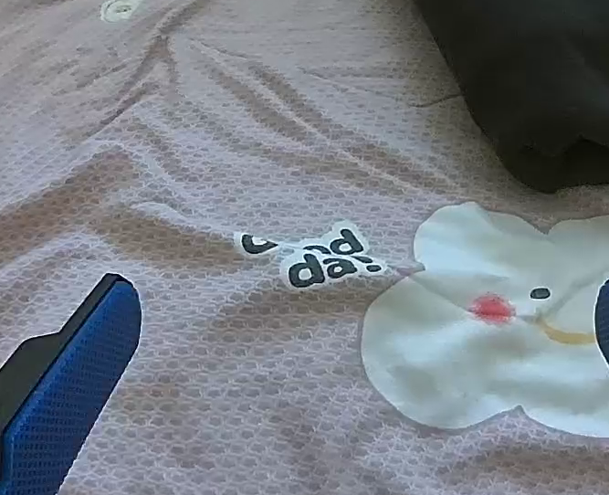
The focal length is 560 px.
**Question:** how far is it the spot at pixel [441, 479] to the spot at pixel [385, 226]
In mm, please.
**Answer:** approximately 97mm

**Question:** Now determine: the spot at pixel [29, 322] or the spot at pixel [385, 226], which is farther from the camera?
**Answer:** the spot at pixel [385, 226]

**Question:** Which is more close to camera, the spot at pixel [441, 479] or the spot at pixel [163, 175]?
**Answer:** the spot at pixel [441, 479]

**Question:** Tell me if the spot at pixel [253, 6] is nearer to the camera than 470mm.
**Answer:** yes

**Question:** Give an estimate of the distance between the spot at pixel [242, 326] and the spot at pixel [253, 6]. In mm, please.
**Answer:** approximately 203mm

